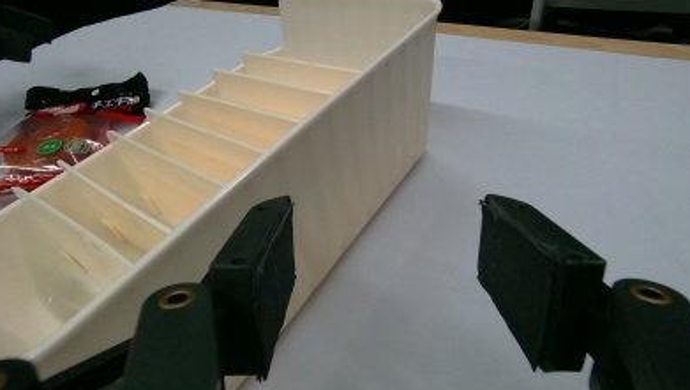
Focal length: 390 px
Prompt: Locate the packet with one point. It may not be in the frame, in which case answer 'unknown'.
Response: (67, 135)

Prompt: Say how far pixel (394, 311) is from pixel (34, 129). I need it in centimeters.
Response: 34.8 centimeters

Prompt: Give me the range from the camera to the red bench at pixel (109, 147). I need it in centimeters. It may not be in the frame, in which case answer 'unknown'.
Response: unknown

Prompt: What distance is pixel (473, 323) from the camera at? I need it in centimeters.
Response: 16.5 centimeters

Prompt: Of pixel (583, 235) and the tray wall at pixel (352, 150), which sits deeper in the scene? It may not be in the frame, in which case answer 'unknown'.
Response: pixel (583, 235)

